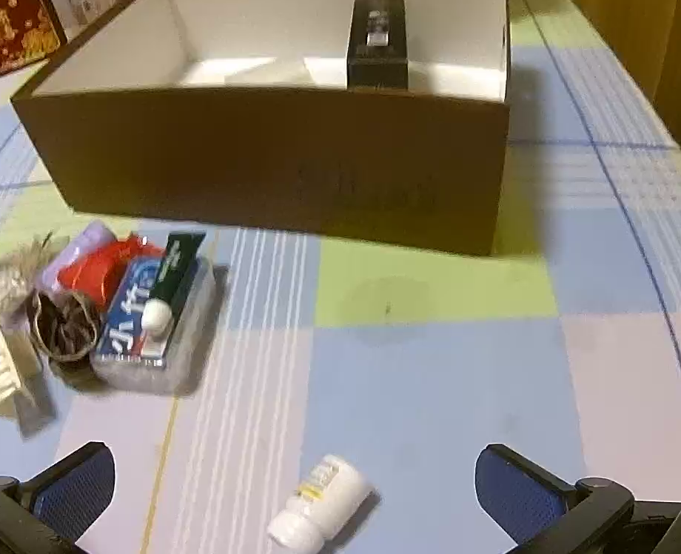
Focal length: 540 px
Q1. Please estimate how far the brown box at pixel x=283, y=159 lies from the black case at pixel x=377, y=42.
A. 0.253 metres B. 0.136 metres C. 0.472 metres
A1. B

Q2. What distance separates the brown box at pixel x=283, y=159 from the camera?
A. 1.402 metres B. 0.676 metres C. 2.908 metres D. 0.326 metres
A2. D

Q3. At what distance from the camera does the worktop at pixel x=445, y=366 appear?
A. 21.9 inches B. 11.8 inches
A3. B

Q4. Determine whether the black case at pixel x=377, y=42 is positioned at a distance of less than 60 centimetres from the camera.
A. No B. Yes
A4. B

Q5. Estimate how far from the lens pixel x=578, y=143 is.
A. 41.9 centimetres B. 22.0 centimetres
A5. A

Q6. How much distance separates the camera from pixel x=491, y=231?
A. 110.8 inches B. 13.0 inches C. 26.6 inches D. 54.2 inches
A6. B

